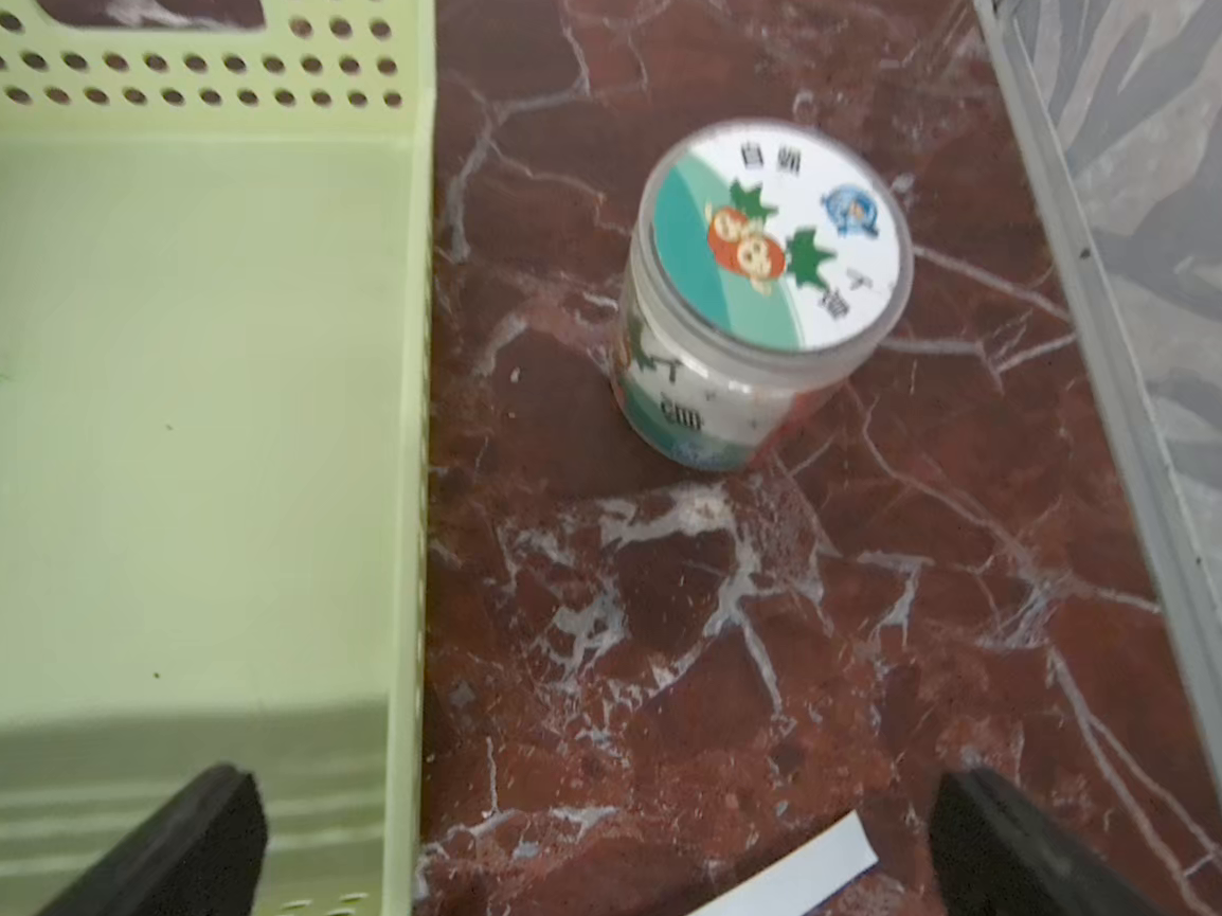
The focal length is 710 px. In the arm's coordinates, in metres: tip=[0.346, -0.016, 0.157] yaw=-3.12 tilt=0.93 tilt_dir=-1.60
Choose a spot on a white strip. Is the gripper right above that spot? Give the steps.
White strip: at (749, 915)
Where the gripper would land: (569, 782)
Error right in the image ≈ 0.056 m
Error up in the image ≈ -0.034 m
Image right, in the arm's axes = (cos(yaw), sin(yaw)) = (cos(-3.12), sin(-3.12)) = (-1.000, -0.022)
Image up, in the arm's axes = (-sin(yaw), cos(yaw)) = (0.022, -1.000)
Move = error right × image right + error up × image up = 0.056 × (-1.000, -0.022) + (-0.034) × (0.022, -1.000) = (-0.057, 0.033) m
Target = tip + move = (0.346, -0.016) + (-0.057, 0.033) = (0.289, 0.017) m
Length of the move = √((-0.057)² + 0.033²) = 0.066 m
Lined up (within 0.02 m)? 0.066 ≥ 0.02, so no
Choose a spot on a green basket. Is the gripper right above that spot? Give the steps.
Green basket: at (15, 270)
Where the gripper would land: (569, 782)
Error right in the image ≈ -0.220 m
Error up in the image ≈ 0.166 m
Image right, in the arm's axes = (cos(yaw), sin(yaw)) = (cos(-3.12), sin(-3.12)) = (-1.000, -0.022)
Image up, in the arm's axes = (-sin(yaw), cos(yaw)) = (0.022, -1.000)
Move = error right × image right + error up × image up = -0.220 × (-1.000, -0.022) + 0.166 × (0.022, -1.000) = (0.224, -0.161) m
Target = tip + move = (0.346, -0.016) + (0.224, -0.161) = (0.570, -0.177) m
Length of the move = √(0.224² + (-0.161)²) = 0.276 m
Lined up (within 0.02 m)? 0.276 ≥ 0.02, so no
